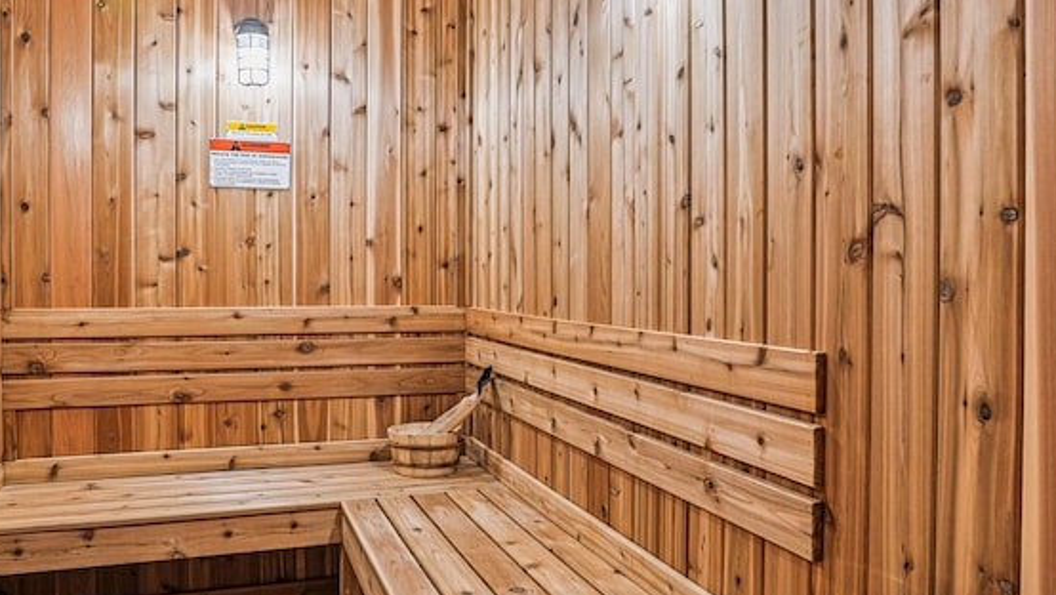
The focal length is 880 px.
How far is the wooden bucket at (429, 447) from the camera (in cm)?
324.0
